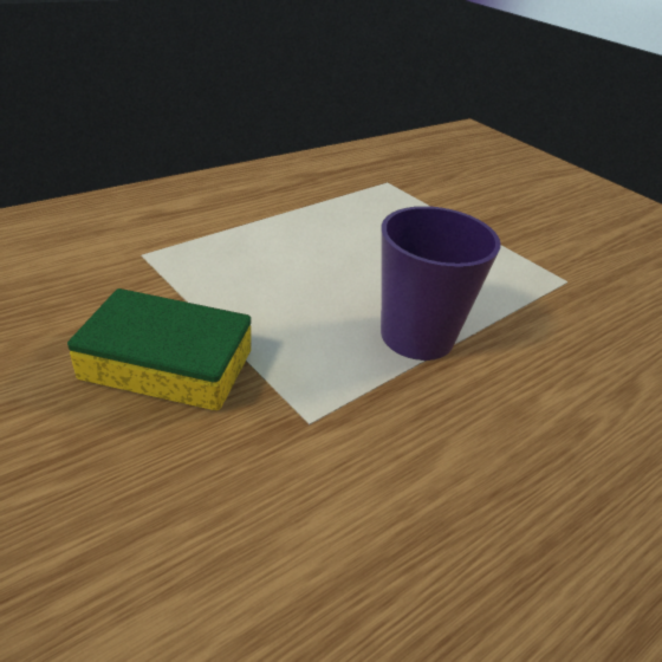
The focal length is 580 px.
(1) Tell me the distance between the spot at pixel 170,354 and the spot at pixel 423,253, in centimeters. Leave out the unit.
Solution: 17.3
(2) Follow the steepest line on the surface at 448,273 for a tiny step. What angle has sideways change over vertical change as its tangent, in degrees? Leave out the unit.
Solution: 8
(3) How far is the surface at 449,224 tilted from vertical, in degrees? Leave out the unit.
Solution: 8
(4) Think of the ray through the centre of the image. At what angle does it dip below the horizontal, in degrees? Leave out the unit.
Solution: 39
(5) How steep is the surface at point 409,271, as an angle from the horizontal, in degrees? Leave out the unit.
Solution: 82
